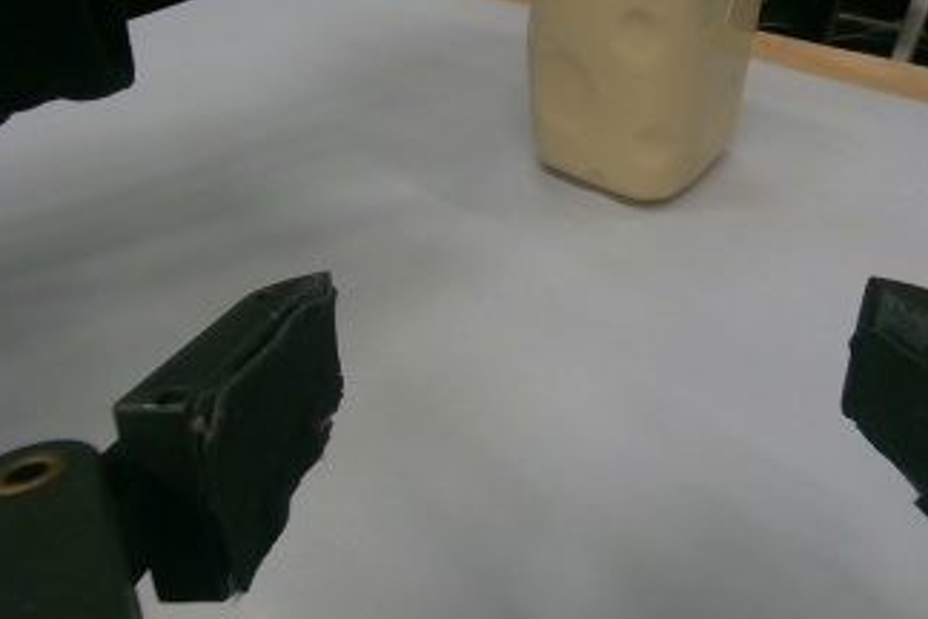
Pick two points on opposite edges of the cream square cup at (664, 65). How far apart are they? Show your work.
Real size ≈ 9.5 cm
Opposite edges: (531, 65), (746, 65)
Size in the image = 746 − 531 = 215 px
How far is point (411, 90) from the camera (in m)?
0.39
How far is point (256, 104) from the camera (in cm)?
38.4
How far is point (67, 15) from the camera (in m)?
0.18
